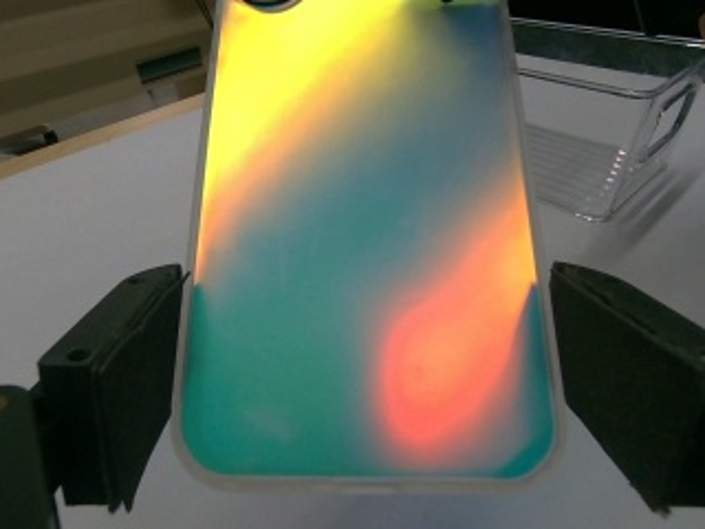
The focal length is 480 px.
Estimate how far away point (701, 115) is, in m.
0.354
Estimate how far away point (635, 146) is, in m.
0.241
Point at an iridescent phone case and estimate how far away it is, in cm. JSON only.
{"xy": [366, 378], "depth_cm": 8.4}
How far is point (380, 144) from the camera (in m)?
0.096
